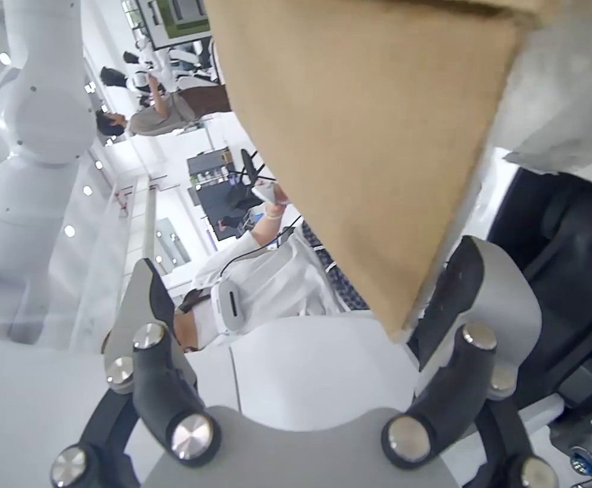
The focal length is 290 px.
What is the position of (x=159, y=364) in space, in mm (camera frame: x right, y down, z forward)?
(-36, 32, 76)

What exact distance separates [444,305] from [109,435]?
10.1 cm

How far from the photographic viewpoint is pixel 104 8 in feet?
15.057

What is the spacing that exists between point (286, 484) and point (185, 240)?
21.275ft

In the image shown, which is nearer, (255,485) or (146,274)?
(255,485)

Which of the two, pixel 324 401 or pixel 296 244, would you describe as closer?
pixel 324 401

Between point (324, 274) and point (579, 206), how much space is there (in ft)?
1.992

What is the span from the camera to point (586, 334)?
0.406 meters

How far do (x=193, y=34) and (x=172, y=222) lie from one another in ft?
16.637

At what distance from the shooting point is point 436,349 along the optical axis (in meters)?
0.079

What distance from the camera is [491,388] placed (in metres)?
0.071

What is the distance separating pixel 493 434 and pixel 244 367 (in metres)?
0.256

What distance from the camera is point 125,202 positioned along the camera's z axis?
6.002 meters

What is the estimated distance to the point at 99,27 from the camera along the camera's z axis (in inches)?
188.49

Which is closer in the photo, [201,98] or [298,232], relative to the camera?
[298,232]

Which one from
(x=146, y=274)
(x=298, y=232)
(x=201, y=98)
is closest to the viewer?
(x=146, y=274)

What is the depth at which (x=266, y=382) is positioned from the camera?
0.273 metres

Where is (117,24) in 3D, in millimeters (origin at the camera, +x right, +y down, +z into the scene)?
(-3142, -3835, 4762)

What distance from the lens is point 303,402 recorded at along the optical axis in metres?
0.257

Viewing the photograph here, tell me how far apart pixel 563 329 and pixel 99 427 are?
2.072 feet

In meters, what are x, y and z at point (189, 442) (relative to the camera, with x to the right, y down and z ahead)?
(-0.021, 0.038, 0.054)

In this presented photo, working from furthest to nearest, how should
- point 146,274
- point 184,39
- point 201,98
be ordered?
point 201,98 → point 184,39 → point 146,274

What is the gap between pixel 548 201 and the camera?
495 millimetres
